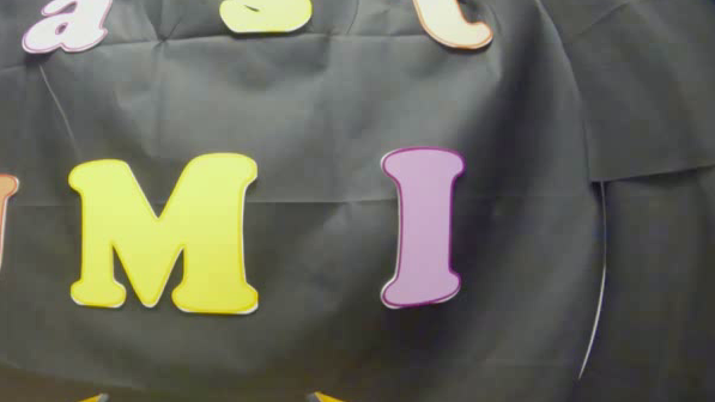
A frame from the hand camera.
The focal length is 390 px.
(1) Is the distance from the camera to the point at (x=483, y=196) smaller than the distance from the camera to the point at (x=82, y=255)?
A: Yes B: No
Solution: B
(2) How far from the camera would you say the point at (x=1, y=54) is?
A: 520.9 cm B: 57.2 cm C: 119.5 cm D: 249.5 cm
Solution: B
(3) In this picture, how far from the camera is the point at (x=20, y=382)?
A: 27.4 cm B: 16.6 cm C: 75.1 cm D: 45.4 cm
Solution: D
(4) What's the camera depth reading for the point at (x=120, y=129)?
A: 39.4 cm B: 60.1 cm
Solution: B
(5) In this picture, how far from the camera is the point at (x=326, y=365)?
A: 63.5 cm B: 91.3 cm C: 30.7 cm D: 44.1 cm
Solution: A
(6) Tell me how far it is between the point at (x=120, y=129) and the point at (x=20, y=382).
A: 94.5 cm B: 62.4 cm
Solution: B
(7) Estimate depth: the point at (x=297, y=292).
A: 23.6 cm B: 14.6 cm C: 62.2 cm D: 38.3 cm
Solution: C
